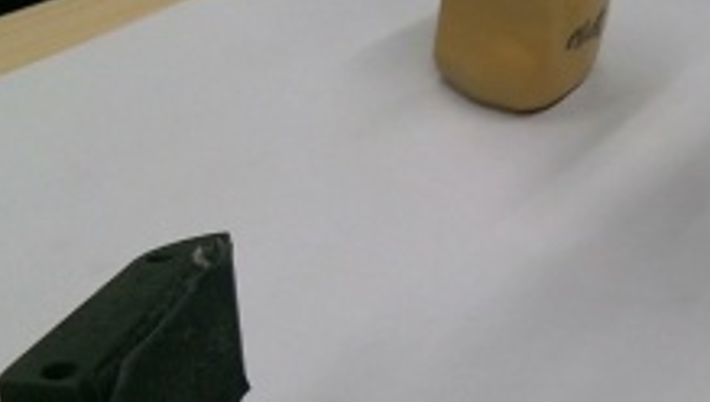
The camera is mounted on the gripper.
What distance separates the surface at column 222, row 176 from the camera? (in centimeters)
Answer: Somewhere near 29.2 cm.
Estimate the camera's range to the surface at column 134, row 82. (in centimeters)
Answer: Maybe 34.6 cm.
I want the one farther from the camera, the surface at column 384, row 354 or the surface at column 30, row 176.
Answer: The surface at column 30, row 176 is deeper.
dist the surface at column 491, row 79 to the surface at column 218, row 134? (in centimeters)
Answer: They're about 11.8 cm apart.
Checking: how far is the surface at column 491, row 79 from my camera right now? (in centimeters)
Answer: About 30.3 cm.
